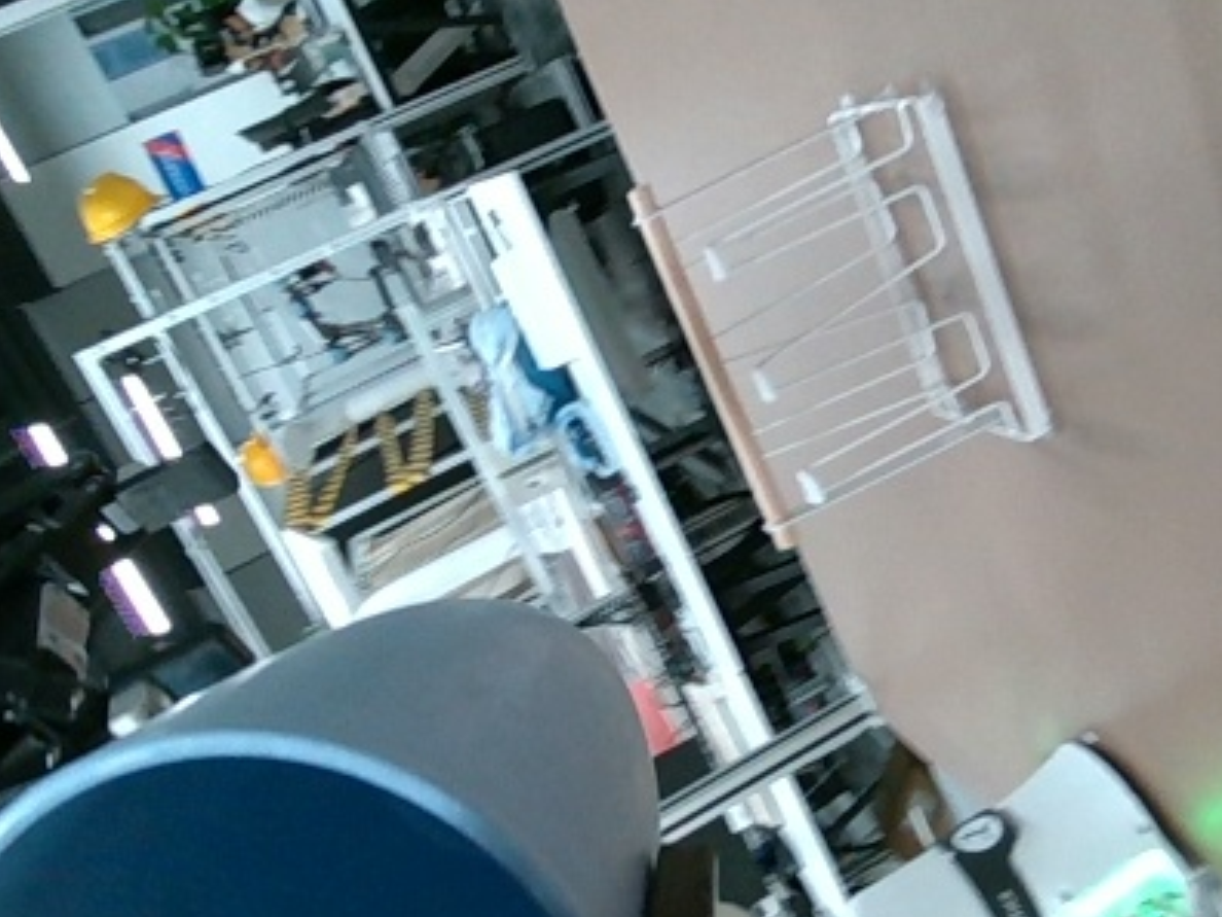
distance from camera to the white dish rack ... 39 inches
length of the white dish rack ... 11 inches
